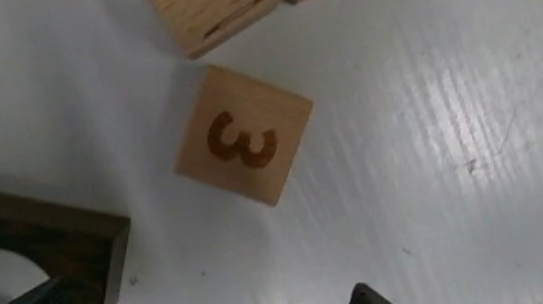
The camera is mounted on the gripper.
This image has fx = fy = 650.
The small pale block at (245, 127): how wide?
2.9cm.
How far does the small pale block at (245, 127) lie from the point of view of this shot?
16.7cm.
